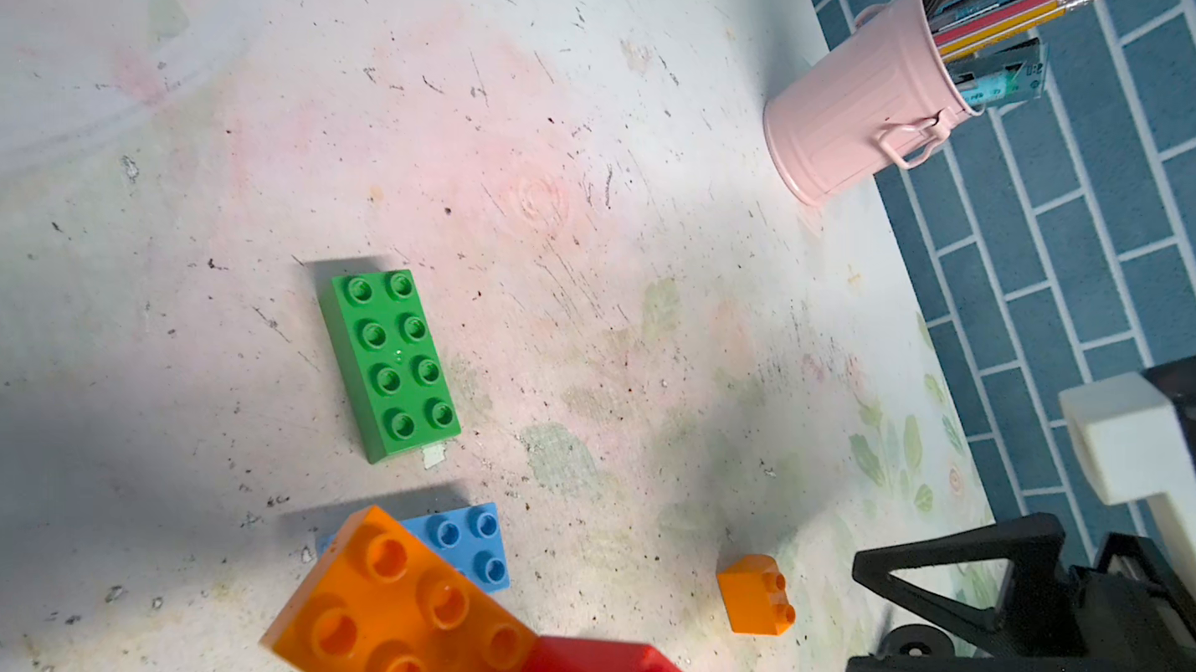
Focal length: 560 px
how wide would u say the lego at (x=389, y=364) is 4 cm
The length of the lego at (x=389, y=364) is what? 6 cm
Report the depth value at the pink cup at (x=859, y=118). 39 cm
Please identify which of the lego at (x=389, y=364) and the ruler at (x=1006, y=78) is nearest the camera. The lego
